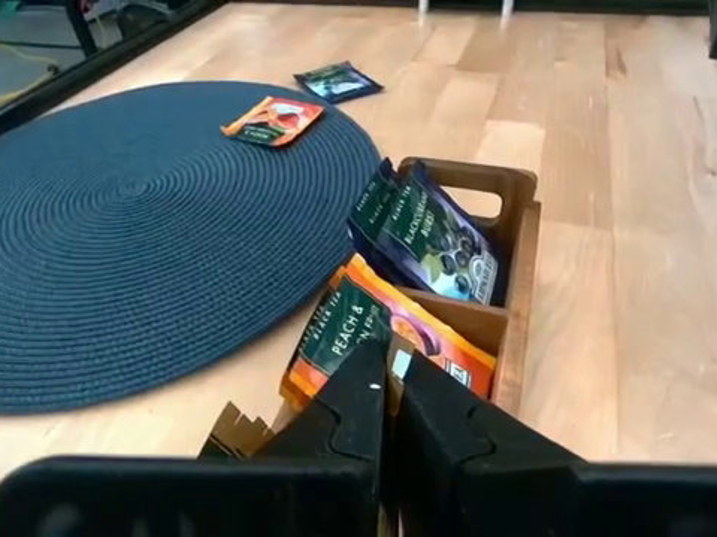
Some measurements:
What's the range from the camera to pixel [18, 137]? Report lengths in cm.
43.2 centimetres from the camera.

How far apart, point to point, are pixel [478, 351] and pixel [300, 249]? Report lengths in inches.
It comes to 5.5 inches.

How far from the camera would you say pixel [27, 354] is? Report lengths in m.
Pixel [27, 354] sits about 0.248 metres away.

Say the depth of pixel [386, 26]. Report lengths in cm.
61.9 centimetres from the camera.

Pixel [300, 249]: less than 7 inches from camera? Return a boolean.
false

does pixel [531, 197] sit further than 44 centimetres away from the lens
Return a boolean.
false

